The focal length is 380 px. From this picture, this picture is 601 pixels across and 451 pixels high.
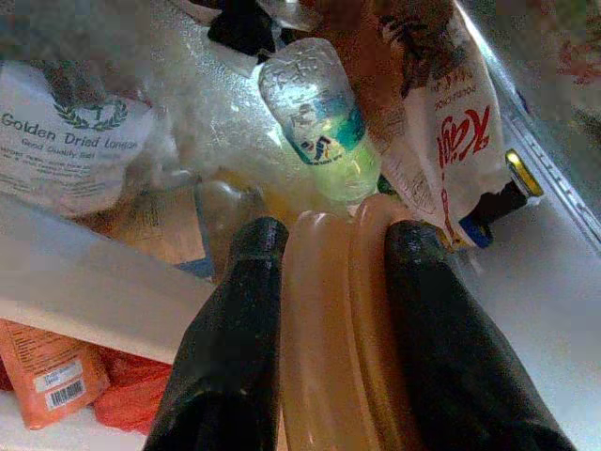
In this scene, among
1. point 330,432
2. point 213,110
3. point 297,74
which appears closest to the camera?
point 330,432

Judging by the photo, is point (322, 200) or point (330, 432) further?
point (322, 200)

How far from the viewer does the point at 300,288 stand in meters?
0.08

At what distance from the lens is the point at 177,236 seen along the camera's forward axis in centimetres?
28.9

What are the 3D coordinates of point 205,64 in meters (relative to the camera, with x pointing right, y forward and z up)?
(-0.069, 0.264, 0.113)

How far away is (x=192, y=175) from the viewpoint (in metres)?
0.31

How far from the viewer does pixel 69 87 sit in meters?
0.19

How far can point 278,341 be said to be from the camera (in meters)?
0.06

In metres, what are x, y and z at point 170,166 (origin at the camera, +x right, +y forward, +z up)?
(-0.103, 0.293, 0.045)

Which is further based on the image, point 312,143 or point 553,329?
point 553,329

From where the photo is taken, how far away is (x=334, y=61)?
23.2 cm

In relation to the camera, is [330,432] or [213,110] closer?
[330,432]

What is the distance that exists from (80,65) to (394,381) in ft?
0.76

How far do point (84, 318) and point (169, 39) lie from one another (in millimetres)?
211

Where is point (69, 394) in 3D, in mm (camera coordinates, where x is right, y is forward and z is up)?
(-164, 263, -118)

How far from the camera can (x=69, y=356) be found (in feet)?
0.87

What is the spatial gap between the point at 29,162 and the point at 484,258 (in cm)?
47.0

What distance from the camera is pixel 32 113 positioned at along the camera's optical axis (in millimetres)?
170

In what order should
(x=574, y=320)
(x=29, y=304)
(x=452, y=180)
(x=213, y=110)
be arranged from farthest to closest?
(x=574, y=320) > (x=452, y=180) > (x=213, y=110) > (x=29, y=304)

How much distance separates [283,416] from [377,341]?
0.071ft

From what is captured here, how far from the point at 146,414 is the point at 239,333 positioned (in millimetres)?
301

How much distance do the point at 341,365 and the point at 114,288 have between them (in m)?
0.09

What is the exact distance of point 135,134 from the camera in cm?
21.5
